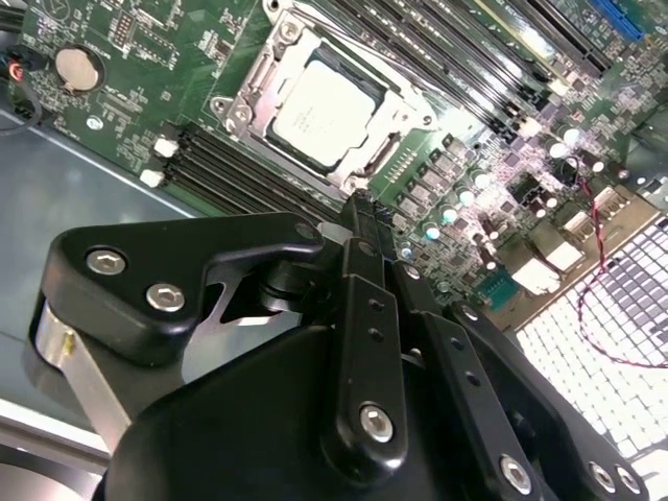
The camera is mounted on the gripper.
- From where this photo was taken, how far away is the point at (x=352, y=161)?
Options: 0.223 meters | 0.114 meters
- 0.223 meters
- Estimate the distance from the camera to the cpu at pixel (x=318, y=114).
Options: 0.210 meters | 0.838 meters | 0.419 meters | 0.105 meters
- 0.210 meters
- So how far away from us is the point at (x=207, y=305) in this picture?
Options: 0.094 meters | 0.141 meters
- 0.094 meters
- Let me know the depth of the point at (x=445, y=479).
Options: 0.033 meters | 0.093 meters | 0.047 meters | 0.066 meters
- 0.066 meters
- How far do you reckon the cpu at pixel (x=318, y=114) is from the point at (x=352, y=161)?
Options: 0.031 meters | 0.048 meters | 0.012 meters | 0.019 meters
- 0.031 meters
